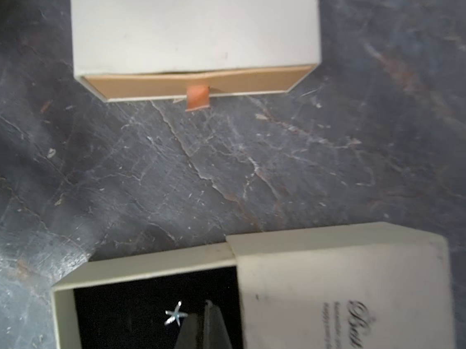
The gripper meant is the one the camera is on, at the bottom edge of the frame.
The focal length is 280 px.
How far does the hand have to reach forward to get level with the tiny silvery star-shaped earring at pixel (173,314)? 0.020 meters.
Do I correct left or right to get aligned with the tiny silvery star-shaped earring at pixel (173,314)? Left.
